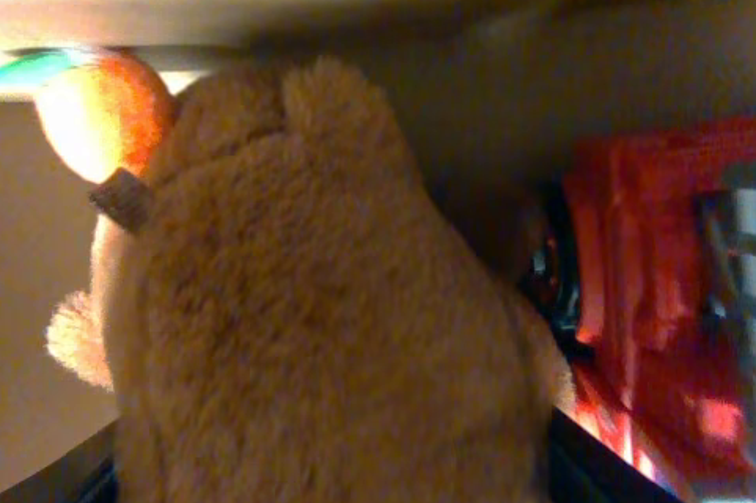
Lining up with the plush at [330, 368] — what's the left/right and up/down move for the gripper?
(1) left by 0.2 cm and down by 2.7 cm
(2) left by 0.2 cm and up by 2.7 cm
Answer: 2
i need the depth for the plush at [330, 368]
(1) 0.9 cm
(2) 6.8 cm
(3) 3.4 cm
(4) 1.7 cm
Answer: 2
